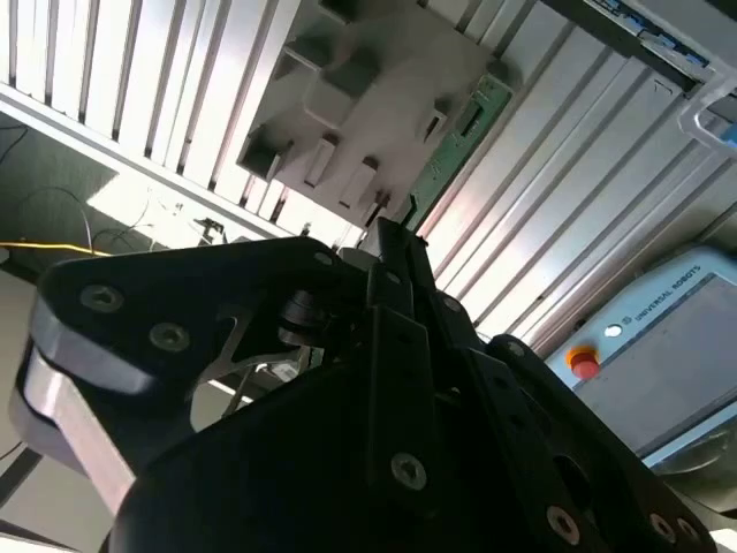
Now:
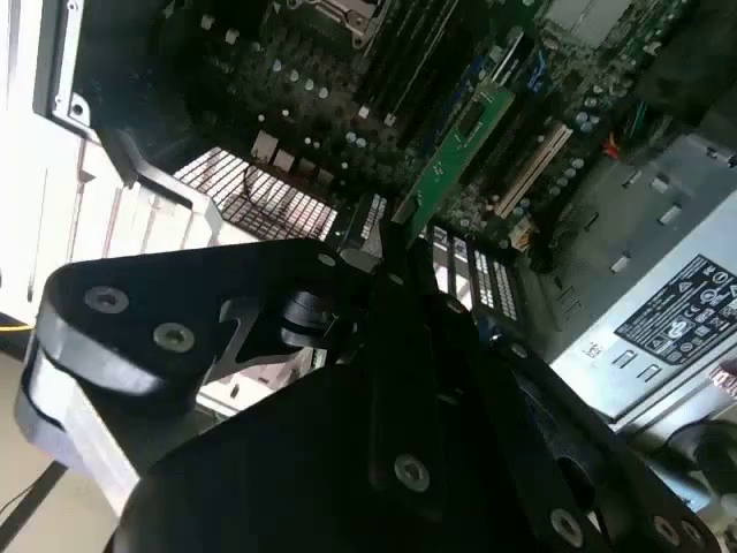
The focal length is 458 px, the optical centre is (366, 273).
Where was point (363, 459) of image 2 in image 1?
on the gripper
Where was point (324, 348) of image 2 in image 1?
on the gripper
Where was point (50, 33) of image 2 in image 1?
out of view
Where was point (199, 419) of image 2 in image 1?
on the gripper
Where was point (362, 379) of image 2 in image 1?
on the gripper
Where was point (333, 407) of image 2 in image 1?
on the gripper
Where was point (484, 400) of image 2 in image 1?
on the gripper
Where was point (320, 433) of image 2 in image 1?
on the gripper
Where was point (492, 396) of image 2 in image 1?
on the gripper
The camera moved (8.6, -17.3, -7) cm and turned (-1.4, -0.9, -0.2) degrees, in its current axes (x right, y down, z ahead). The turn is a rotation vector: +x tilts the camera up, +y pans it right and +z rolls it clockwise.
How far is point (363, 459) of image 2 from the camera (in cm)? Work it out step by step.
Match in image 1: it moves with the camera, so can't triangulate
Depth by eye ≈ 7.1 cm
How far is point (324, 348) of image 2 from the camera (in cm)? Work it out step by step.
Match in image 1: it moves with the camera, so can't triangulate
Depth by eye ≈ 11.4 cm
